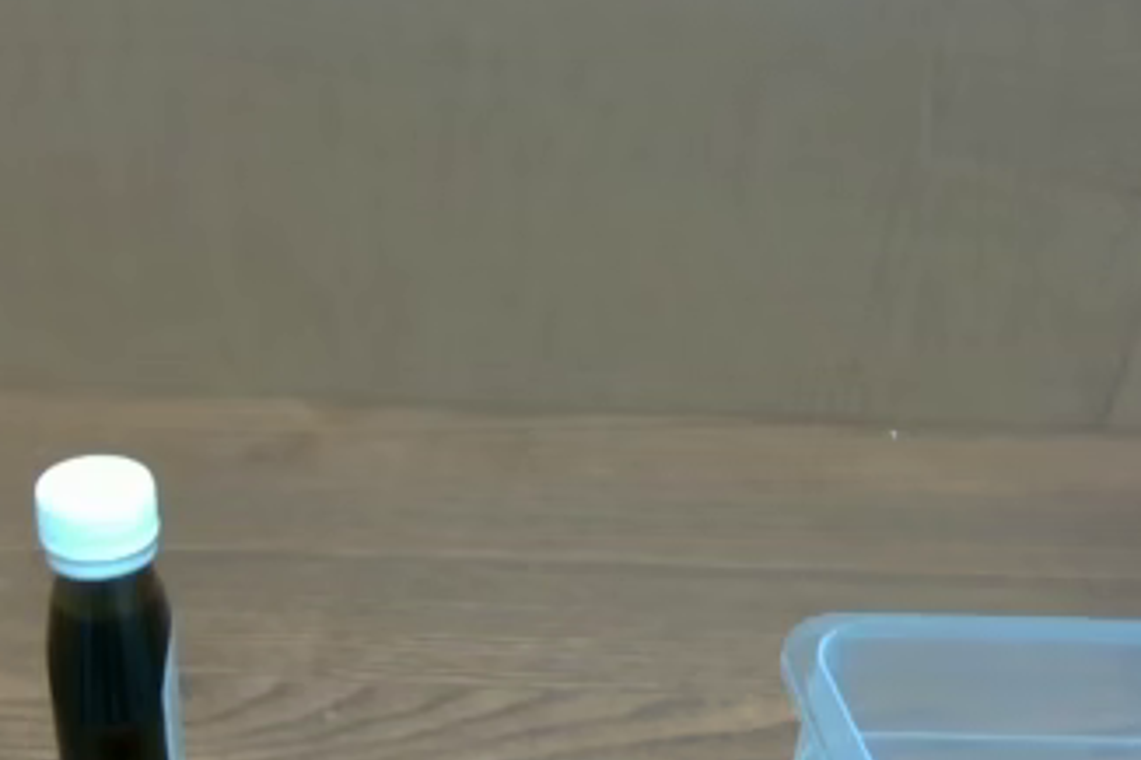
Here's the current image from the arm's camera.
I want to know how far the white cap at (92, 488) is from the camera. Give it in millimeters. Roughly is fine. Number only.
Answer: 284
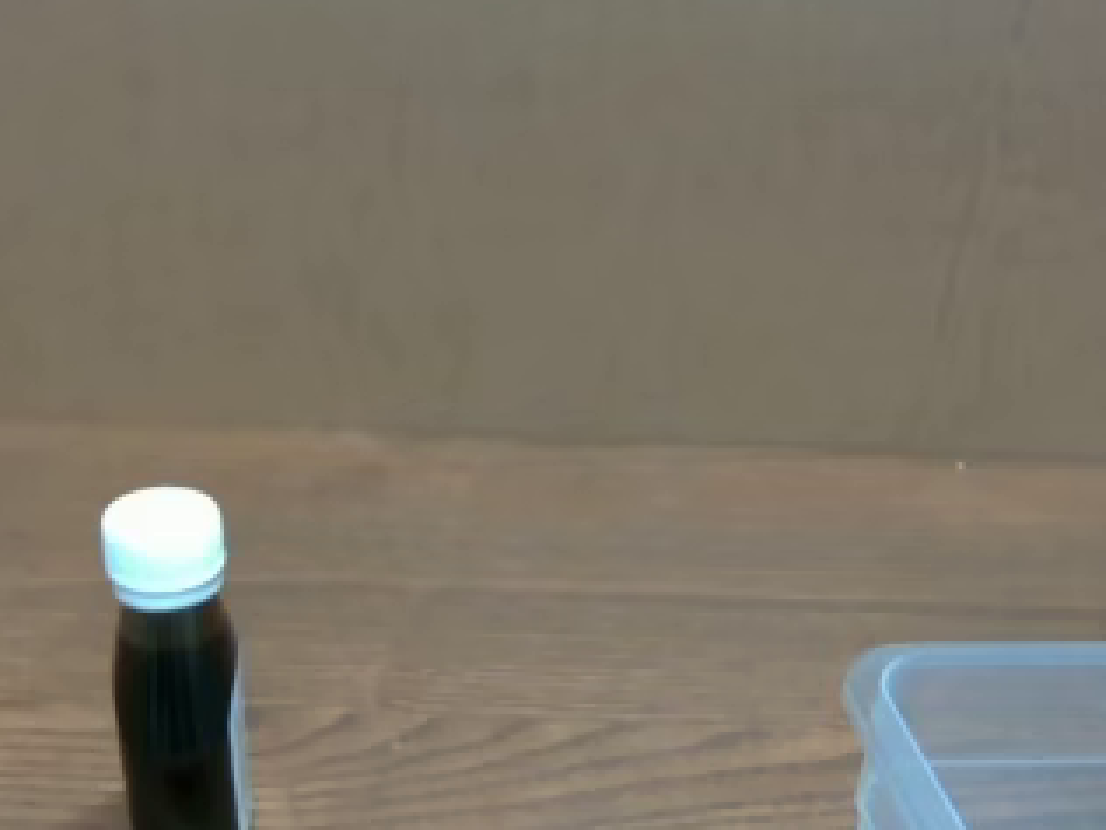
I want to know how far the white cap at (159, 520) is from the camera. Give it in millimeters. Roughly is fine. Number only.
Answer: 285
